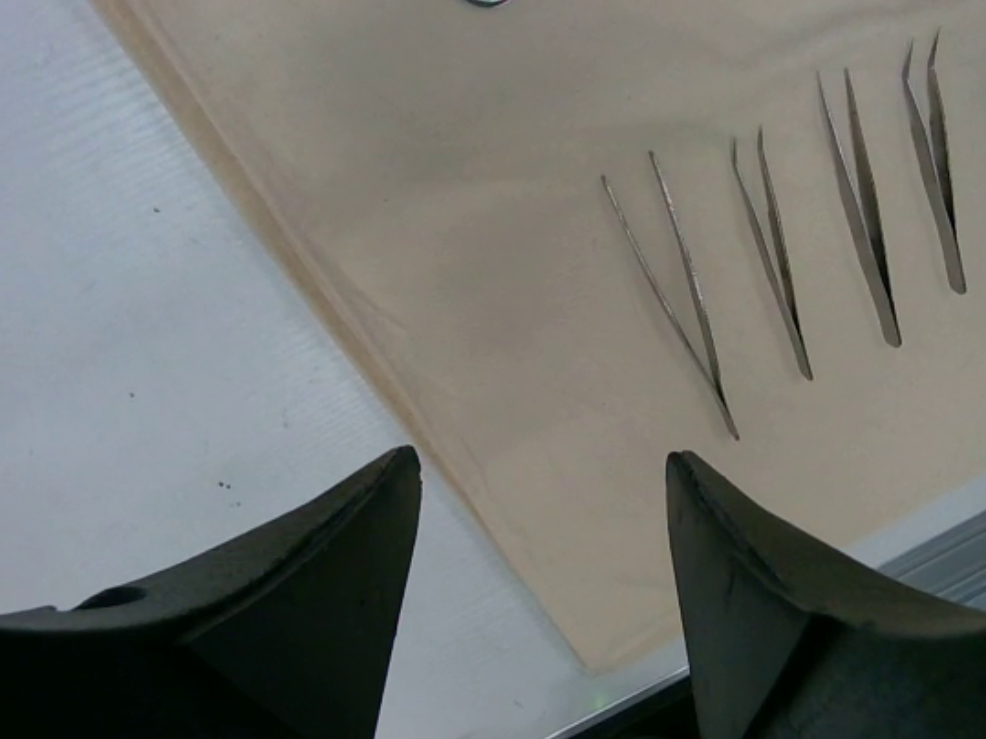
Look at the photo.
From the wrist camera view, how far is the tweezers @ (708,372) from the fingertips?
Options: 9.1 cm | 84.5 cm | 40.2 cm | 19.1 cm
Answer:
19.1 cm
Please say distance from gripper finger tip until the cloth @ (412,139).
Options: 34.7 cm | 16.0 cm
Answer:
16.0 cm
